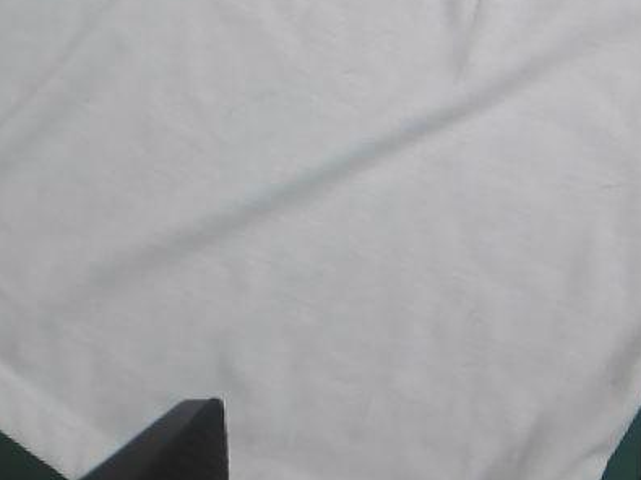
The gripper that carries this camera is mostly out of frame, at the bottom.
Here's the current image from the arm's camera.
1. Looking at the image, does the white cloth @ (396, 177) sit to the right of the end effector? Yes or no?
no
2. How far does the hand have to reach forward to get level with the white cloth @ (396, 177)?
I'd say 19.5 cm.
